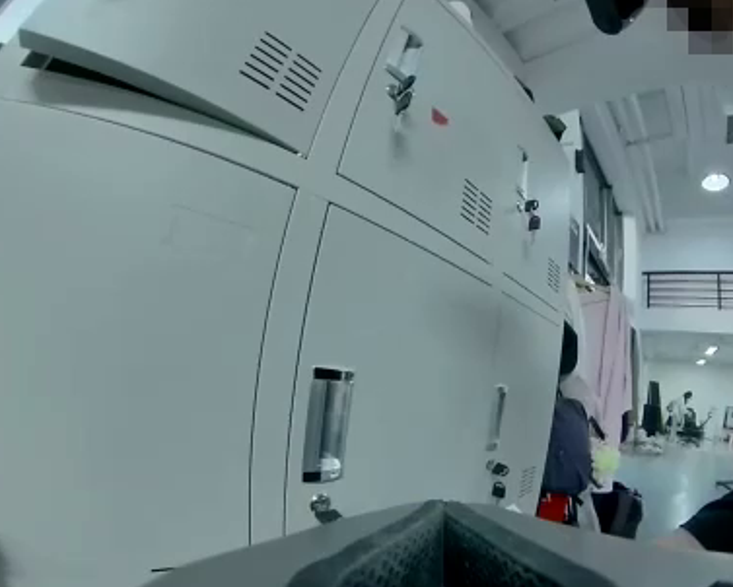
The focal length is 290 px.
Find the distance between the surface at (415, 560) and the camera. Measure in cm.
6.6cm
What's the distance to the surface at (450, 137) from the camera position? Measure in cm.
38.9cm
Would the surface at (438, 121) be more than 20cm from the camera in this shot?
Yes
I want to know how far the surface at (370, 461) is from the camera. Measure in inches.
10.7in
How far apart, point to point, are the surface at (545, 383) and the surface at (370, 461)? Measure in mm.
440mm
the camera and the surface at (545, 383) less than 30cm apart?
No
